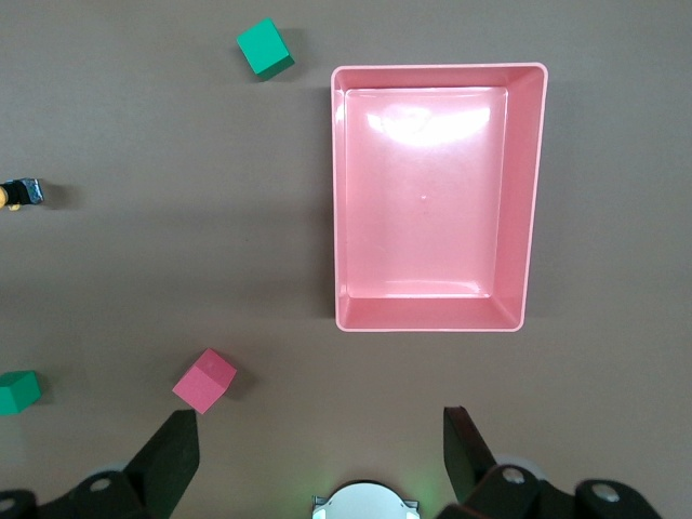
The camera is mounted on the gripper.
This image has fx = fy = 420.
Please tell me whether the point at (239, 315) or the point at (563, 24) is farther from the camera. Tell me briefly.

Probably the point at (239, 315).

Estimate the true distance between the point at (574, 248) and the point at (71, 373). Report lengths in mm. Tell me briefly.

827 mm

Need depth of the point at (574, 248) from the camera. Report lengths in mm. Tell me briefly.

Close to 606 mm.

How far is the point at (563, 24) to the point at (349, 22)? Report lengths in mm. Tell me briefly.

That's roughly 275 mm.

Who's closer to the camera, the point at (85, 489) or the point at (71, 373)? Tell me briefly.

The nearer one is the point at (85, 489).

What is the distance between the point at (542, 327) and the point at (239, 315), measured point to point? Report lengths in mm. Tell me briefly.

It comes to 469 mm.

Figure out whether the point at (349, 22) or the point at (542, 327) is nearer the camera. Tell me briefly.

Going with the point at (349, 22).

